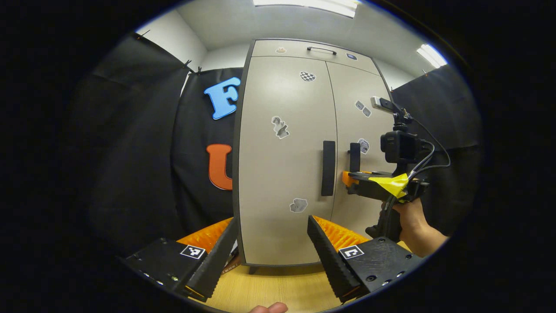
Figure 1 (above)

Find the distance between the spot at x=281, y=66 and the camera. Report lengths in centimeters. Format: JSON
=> {"value_cm": 32.9}
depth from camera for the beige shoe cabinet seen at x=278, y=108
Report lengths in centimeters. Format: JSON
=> {"value_cm": 32.6}
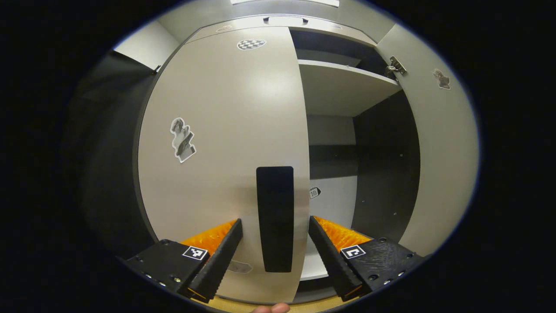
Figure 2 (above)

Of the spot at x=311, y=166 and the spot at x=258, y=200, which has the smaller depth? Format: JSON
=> {"value": "spot at x=258, y=200"}
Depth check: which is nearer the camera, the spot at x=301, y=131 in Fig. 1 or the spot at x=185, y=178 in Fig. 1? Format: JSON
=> {"value": "spot at x=301, y=131 in Fig. 1"}
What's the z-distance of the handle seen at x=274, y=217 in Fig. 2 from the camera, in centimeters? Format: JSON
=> {"value_cm": 10.5}
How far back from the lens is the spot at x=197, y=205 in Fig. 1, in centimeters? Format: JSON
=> {"value_cm": 67.3}
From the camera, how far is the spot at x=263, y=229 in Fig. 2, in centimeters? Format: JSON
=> {"value_cm": 10.4}
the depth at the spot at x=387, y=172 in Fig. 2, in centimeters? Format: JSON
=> {"value_cm": 28.6}
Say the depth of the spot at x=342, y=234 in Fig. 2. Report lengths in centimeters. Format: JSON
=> {"value_cm": 9.4}
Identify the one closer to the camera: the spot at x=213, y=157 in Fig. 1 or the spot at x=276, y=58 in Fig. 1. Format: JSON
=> {"value": "spot at x=276, y=58 in Fig. 1"}
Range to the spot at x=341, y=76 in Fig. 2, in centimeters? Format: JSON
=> {"value_cm": 19.2}
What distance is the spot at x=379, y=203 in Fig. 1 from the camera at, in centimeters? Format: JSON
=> {"value_cm": 33.2}
